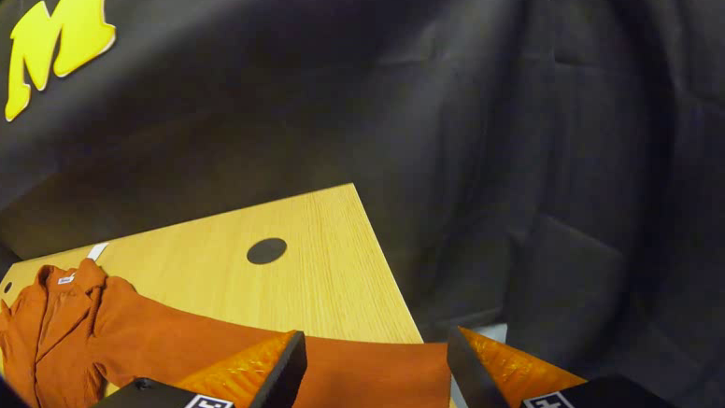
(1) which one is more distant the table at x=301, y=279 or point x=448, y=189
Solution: point x=448, y=189
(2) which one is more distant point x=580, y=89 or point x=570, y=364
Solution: point x=570, y=364
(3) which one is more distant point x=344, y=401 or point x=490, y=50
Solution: point x=490, y=50
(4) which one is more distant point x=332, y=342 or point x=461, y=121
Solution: point x=461, y=121
